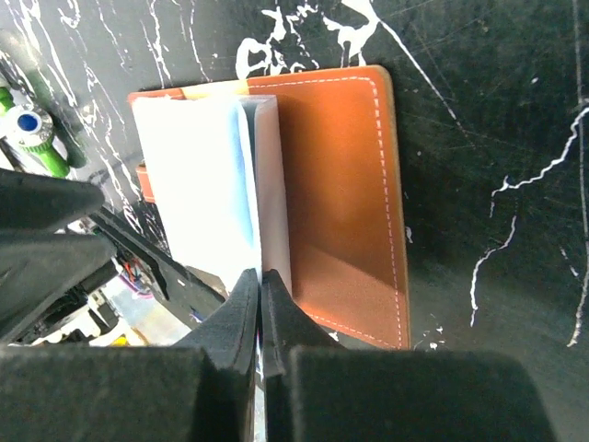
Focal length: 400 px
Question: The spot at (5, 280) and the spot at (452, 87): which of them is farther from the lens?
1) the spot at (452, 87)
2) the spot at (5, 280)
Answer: 2

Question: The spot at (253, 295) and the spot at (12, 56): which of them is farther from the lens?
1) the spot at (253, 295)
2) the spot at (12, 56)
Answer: 2

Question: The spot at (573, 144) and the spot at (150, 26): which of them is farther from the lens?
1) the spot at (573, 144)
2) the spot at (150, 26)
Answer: 2

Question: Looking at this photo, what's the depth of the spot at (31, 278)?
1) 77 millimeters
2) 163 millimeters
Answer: 2

